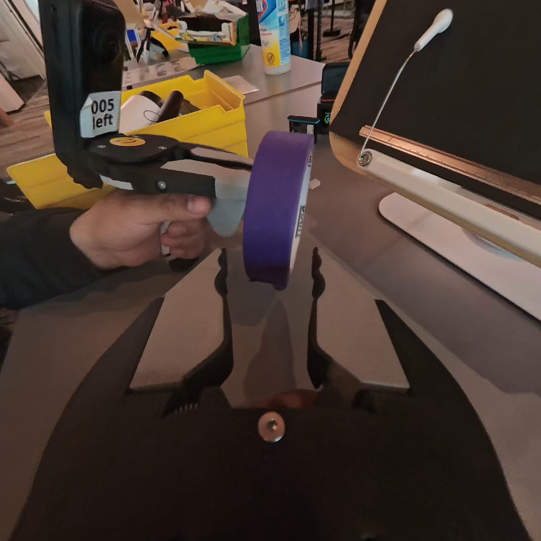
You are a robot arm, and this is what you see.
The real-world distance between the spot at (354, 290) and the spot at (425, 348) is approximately 3.3 centimetres.
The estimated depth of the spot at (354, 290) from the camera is 9.7 centimetres.
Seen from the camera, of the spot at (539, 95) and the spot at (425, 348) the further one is the spot at (539, 95).
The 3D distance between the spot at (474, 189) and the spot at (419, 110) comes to 7.3 centimetres.
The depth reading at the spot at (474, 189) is 14.6 centimetres.
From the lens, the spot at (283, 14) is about 60.5 centimetres away.
